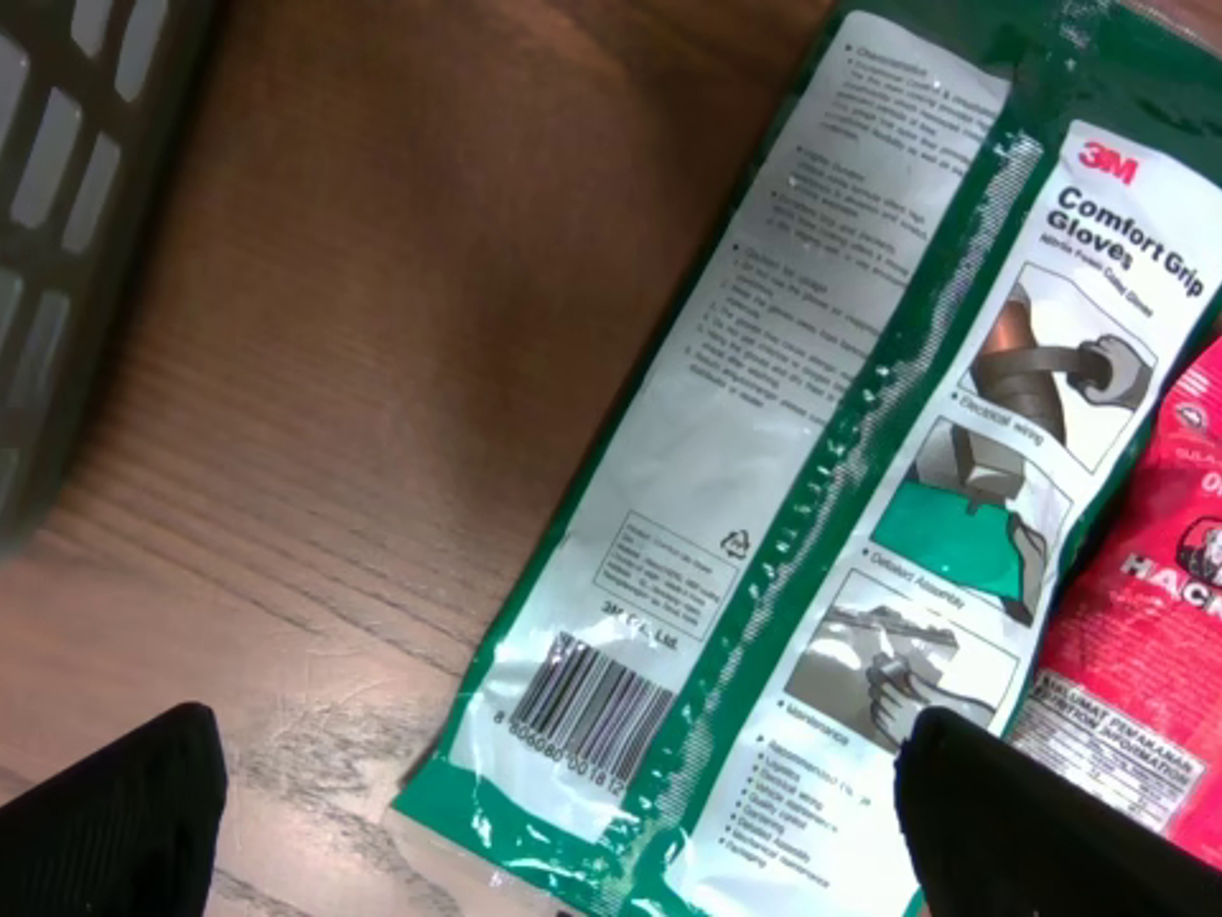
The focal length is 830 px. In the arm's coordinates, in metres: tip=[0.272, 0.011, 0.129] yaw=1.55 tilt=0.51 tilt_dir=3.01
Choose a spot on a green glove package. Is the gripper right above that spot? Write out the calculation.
Green glove package: pixel (1022, 182)
Going straight down, the gripper lands at: (513, 613)
Error right in the image ~ 0.135 m
Error up in the image ~ 0.118 m
Image right, in the arm's axes = (cos(yaw), sin(yaw)) = (cos(1.55), sin(1.55)) = (0.021, 1.000)
Image up, in the arm's axes = (-sin(yaw), cos(yaw)) = (-1.000, 0.021)
Move = error right * image right + error up * image up = 0.135 * (0.021, 1.000) + 0.118 * (-1.000, 0.021) = (-0.115, 0.137) m
New position = tip + move = (0.272, 0.011) + (-0.115, 0.137) = (0.157, 0.148) m
Length of the move = sqrt((-0.115)**2 + 0.137**2) = 0.179 m
Lined up (within 0.02 m)? 0.179 >= 0.02, so no
